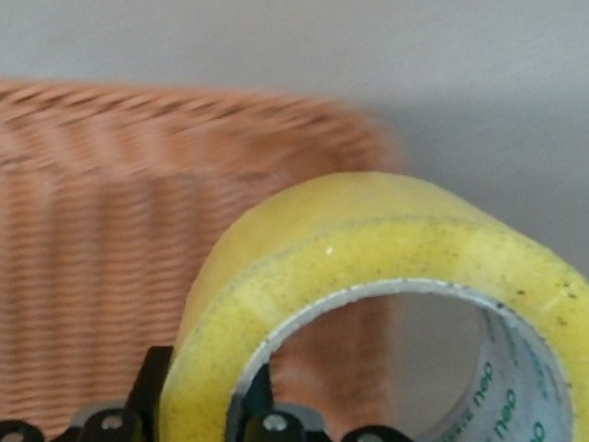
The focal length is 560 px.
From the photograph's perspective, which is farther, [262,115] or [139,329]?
[139,329]

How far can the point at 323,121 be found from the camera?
0.214 meters

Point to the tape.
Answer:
(395, 312)

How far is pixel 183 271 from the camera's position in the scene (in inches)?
10.75

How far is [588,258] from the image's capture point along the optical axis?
31.2 cm

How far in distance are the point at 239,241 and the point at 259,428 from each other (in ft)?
0.150

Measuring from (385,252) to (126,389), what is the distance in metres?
0.206

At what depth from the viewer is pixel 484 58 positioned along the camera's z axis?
28.3cm

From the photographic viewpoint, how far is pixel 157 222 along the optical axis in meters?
0.267

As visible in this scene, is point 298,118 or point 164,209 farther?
point 164,209

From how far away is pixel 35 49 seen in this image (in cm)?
24.9

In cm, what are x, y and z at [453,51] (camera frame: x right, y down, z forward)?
(7.8, -8.4, 28.0)

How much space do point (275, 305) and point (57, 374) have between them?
0.654ft

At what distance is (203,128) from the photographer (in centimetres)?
21.6

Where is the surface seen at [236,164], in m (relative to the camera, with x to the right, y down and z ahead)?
(-0.027, -0.026, 0.256)

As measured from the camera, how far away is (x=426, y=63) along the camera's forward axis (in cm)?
27.9

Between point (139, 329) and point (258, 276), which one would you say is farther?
point (139, 329)

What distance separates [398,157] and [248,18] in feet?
0.331
